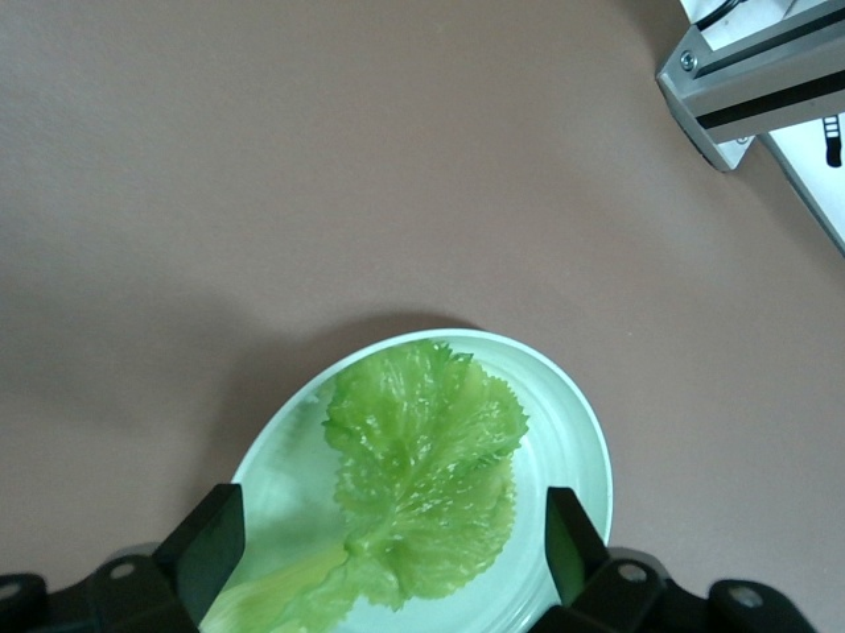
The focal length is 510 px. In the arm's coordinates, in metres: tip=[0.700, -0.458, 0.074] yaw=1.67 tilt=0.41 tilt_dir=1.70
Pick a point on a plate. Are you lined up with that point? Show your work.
Plate: pixel (285, 471)
Spot straight below the gripper: (348, 460)
Error right in the image ≈ -0.025 m
Error up in the image ≈ -0.005 m
Image right, in the arm's axes = (cos(yaw), sin(yaw)) = (cos(1.67), sin(1.67)) = (-0.099, 0.995)
Image up, in the arm's axes = (-sin(yaw), cos(yaw)) = (-0.995, -0.099)
Move = error right × image right + error up × image up = -0.025 × (-0.099, 0.995) + (-0.005) × (-0.995, -0.099) = (0.007, -0.024) m
Goal = tip + move = (0.700, -0.458) + (0.007, -0.024) = (0.707, -0.482) m
Distance to move = √(0.007² + (-0.024)²) = 0.025 m
Lined up (within 0.02 m)? 0.025 ≥ 0.02, so no
